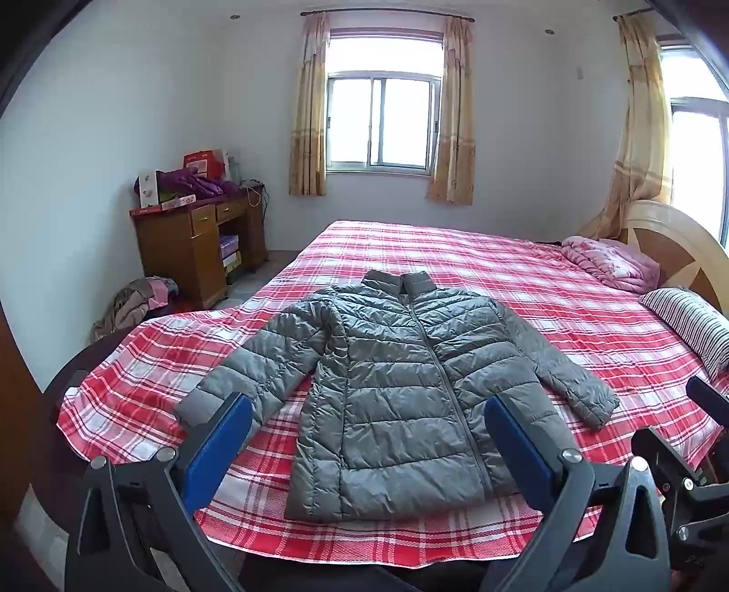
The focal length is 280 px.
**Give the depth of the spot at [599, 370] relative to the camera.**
Somewhere near 0.50 m.

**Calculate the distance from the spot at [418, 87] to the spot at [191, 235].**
Around 2.15 m.

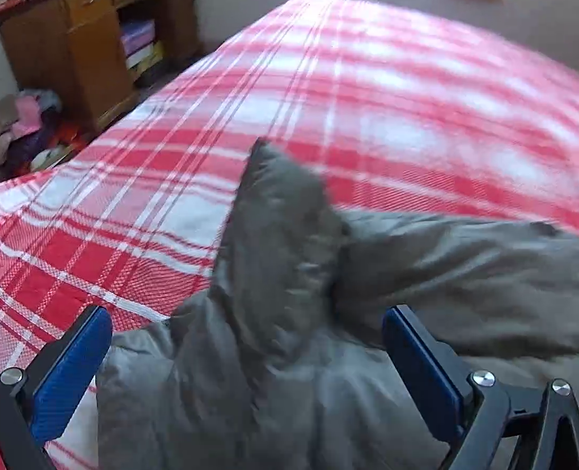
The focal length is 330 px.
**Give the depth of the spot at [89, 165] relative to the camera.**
Somewhere near 0.28 m.

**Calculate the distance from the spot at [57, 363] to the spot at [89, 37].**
Around 1.44 m.

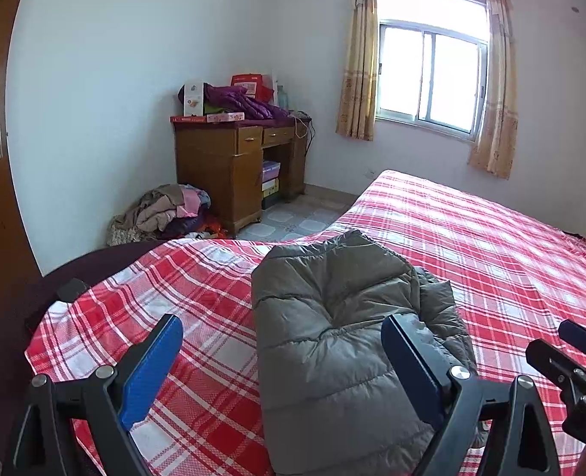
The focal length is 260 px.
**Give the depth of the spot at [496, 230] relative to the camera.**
Somewhere near 0.80 m.

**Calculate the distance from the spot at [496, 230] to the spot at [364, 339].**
Around 0.91 m.

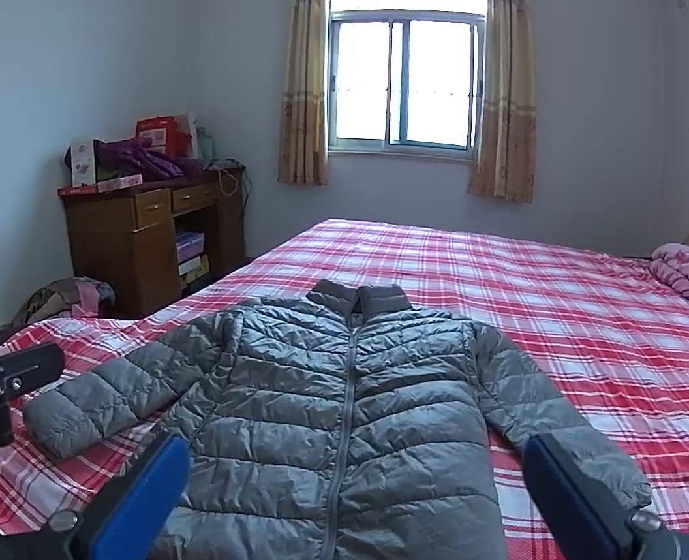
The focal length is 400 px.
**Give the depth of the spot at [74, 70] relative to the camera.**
Somewhere near 1.60 m.

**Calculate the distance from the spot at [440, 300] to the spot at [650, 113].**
Around 2.18 m.

